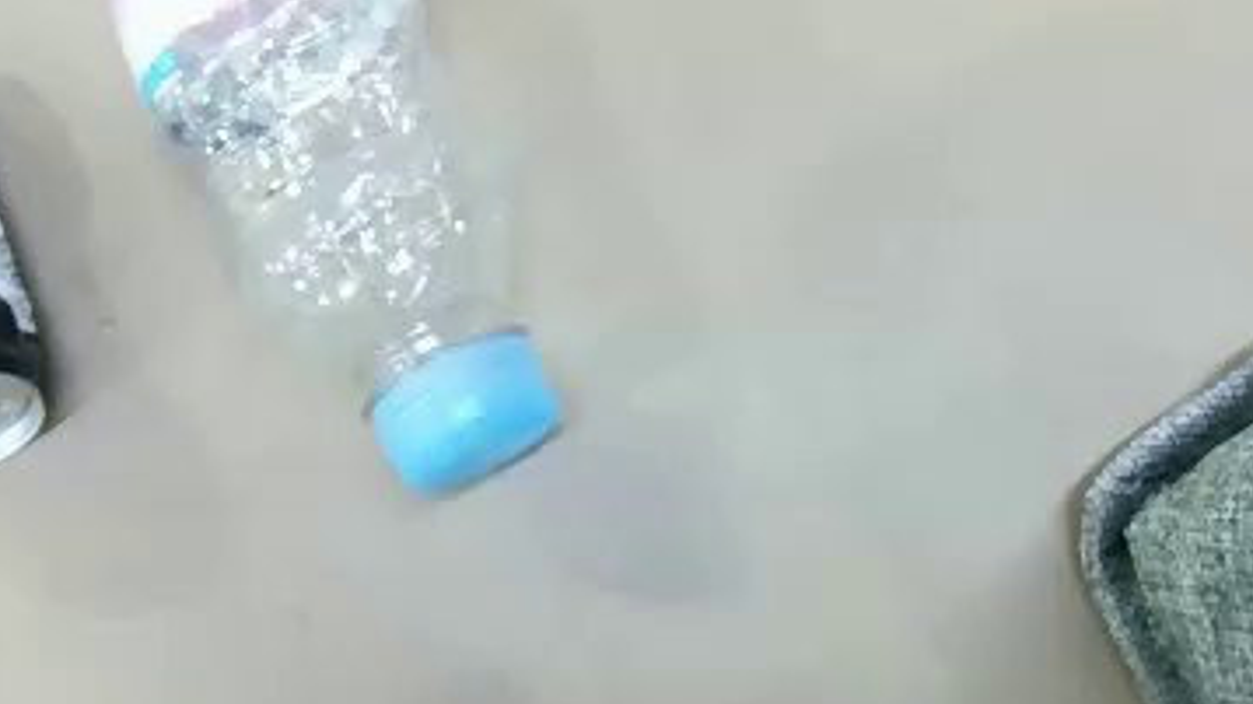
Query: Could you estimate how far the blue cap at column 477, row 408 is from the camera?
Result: The depth of the blue cap at column 477, row 408 is 22.1 cm.
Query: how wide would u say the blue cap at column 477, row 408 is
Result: In reality, the blue cap at column 477, row 408 is 3.1 cm wide.
